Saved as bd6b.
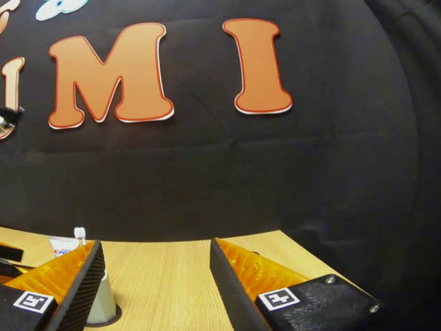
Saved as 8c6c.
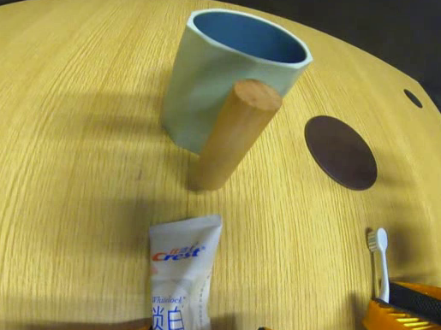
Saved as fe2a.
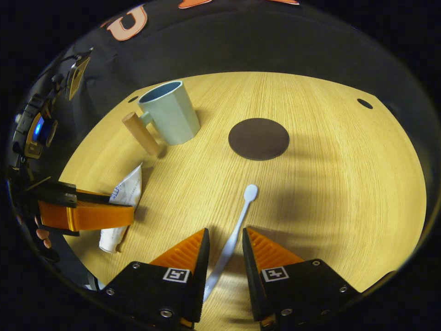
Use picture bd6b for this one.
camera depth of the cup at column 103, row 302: 243 mm
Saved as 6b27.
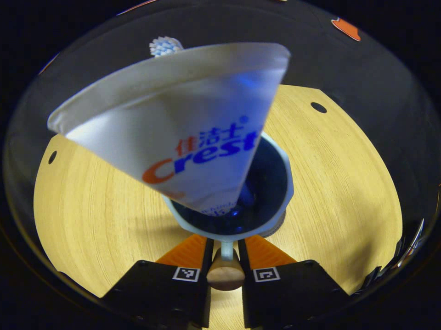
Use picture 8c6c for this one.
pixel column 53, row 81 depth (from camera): 228 mm
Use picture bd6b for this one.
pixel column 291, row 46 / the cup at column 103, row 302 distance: 749 mm
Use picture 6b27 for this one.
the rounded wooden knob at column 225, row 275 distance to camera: 61 mm
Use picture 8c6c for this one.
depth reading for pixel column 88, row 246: 152 mm
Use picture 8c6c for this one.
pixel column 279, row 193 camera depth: 220 mm
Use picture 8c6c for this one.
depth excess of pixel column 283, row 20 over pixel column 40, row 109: 226 mm
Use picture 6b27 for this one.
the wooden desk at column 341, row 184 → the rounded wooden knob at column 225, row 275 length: 264 mm
